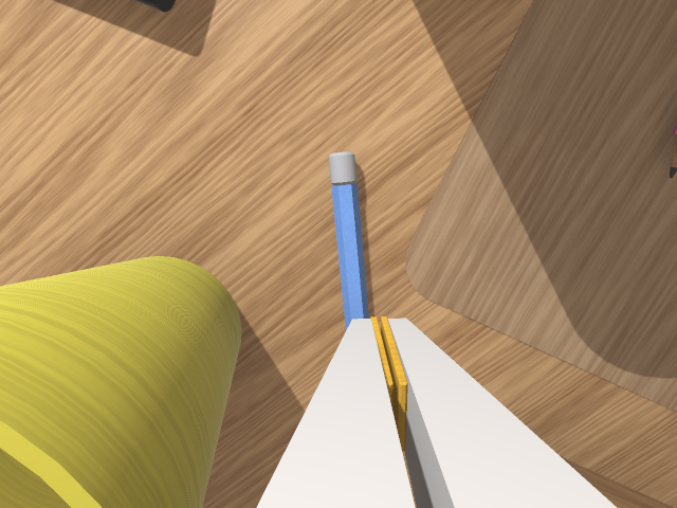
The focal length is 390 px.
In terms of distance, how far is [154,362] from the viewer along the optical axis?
0.07m

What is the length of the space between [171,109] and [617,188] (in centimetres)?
15.9

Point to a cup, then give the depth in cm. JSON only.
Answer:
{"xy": [114, 385], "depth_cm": 6.2}

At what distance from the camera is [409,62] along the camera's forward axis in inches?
5.19

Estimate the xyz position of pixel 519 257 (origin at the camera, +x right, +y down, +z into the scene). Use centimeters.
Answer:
(6.7, 0.1, 14.6)

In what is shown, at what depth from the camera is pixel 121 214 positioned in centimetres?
14.1

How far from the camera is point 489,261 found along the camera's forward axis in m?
0.15

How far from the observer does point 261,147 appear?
0.448 ft

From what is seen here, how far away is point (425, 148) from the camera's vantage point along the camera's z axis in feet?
0.45

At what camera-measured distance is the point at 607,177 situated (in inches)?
5.52

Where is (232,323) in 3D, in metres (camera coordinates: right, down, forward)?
(-0.036, 0.024, 0.134)

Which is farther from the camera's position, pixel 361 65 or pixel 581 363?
pixel 581 363

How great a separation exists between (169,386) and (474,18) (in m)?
0.14

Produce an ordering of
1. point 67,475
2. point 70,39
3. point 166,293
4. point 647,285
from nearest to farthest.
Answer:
point 67,475
point 166,293
point 70,39
point 647,285

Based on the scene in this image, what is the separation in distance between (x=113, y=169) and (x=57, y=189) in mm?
22

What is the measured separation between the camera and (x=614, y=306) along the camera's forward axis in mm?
151

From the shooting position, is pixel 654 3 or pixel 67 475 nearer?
pixel 67 475

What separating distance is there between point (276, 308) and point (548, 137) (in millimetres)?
115

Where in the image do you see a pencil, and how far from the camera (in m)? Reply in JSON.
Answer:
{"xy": [348, 235], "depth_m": 0.135}
